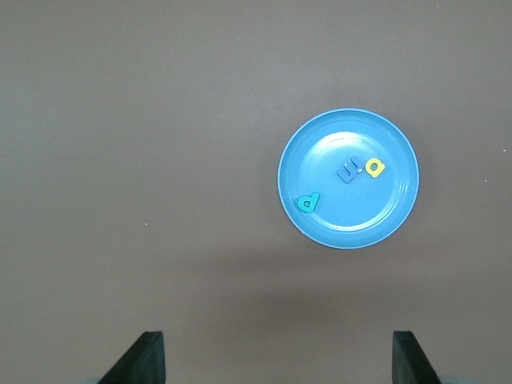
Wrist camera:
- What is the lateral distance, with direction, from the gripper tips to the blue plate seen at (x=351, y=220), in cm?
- right: 7.8 centimeters
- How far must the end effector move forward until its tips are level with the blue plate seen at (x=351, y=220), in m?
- 0.400 meters
